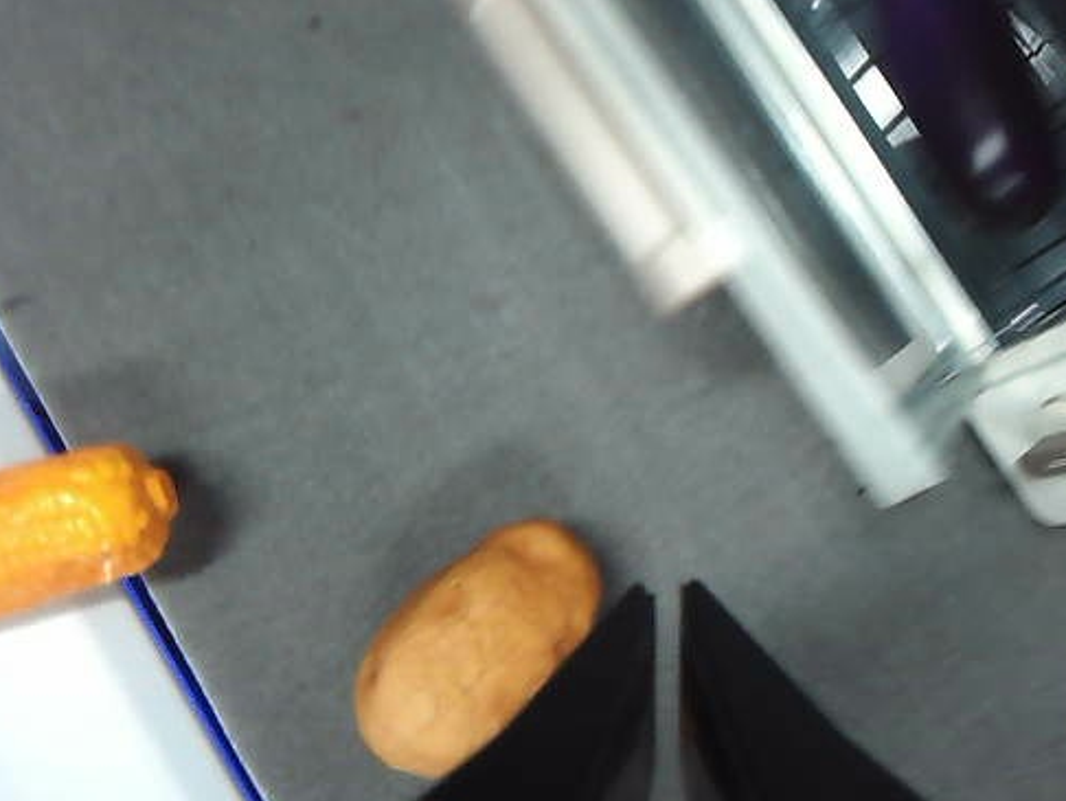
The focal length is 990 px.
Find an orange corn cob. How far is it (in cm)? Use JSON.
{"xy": [53, 532], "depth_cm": 27.9}
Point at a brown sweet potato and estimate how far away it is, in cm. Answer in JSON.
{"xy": [481, 646], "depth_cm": 31.3}
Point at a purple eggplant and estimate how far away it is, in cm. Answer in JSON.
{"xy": [942, 31], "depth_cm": 36.6}
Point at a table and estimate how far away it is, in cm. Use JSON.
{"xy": [275, 183], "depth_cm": 38.6}
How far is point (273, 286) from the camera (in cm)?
37.5
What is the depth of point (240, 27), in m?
0.398
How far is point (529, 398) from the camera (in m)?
0.394
